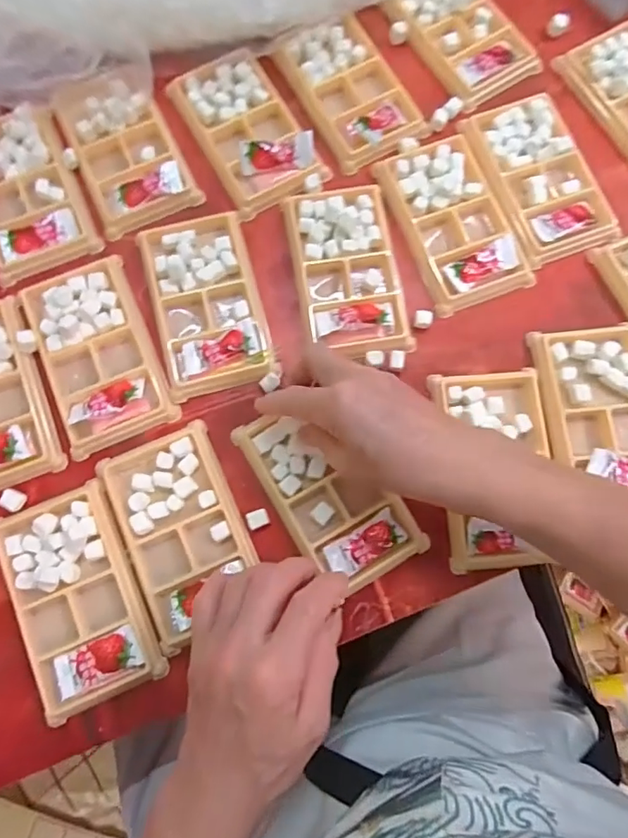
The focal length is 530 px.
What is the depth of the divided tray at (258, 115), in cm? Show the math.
Endpoints: (208, 63), (288, 196)
Actual size: about 12.5 cm
Size in pixels = sqrt((288 - 208)^2 + (196 - 63)^2) = 155 px
Distance from the camera = focal length * actual size / size in pixels = 530 * 12.5 / 155 = 42.7 cm
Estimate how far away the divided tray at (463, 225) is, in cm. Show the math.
Endpoints: (418, 145), (489, 300)
Actual size: about 13.3 cm
Size in pixels = sqrt((489 - 418)^2 + (300 - 145)^2) = 170 px
Distance from the camera = focal length * actual size / size in pixels = 530 * 13.3 / 170 = 41.5 cm
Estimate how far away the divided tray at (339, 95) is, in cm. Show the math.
Endpoints: (309, 29), (387, 155)
Actual size: about 12.2 cm
Size in pixels = sqrt((387 - 309)^2 + (155 - 29)^2) = 148 px
Distance from the camera = focal length * actual size / size in pixels = 530 * 12.2 / 148 = 43.7 cm
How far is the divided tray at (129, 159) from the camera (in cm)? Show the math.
Endpoints: (95, 78), (156, 221)
Actual size: about 12.5 cm
Size in pixels = sqrt((156 - 95)^2 + (221 - 78)^2) = 155 px
Distance from the camera = focal length * actual size / size in pixels = 530 * 12.5 / 155 = 42.7 cm
